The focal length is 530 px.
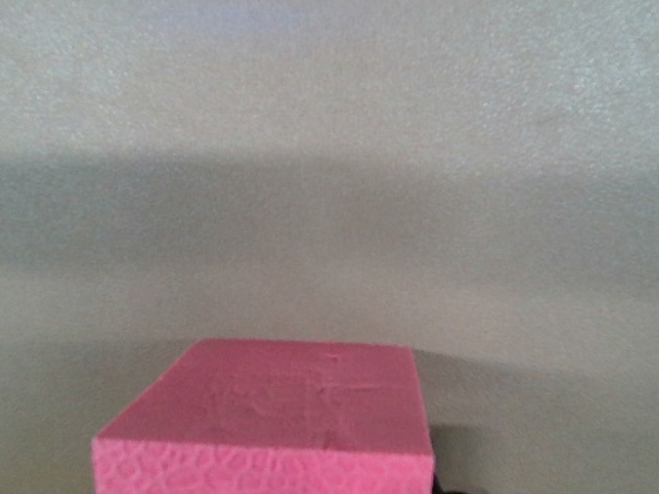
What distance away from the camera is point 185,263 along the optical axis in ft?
0.478

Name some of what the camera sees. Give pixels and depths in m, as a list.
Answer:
- red block (266, 460): 0.089 m

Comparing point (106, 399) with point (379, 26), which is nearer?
point (379, 26)

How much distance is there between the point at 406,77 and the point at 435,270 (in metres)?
0.050

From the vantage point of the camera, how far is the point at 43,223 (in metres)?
0.147

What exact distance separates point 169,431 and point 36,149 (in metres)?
0.092

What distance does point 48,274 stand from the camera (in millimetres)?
150

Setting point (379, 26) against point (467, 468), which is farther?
point (467, 468)

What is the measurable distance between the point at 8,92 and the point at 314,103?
0.268ft

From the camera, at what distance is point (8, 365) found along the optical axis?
0.157m

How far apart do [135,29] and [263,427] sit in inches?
4.05

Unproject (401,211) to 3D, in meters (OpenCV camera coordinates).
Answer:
(0.019, -0.009, 0.139)

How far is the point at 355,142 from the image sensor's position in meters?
0.136

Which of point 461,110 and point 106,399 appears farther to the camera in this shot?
point 106,399

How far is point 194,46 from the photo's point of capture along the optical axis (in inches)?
5.31

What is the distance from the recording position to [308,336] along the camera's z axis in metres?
0.147

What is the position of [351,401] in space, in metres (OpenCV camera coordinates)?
(0.005, 0.032, 0.109)

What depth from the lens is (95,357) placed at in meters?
0.154
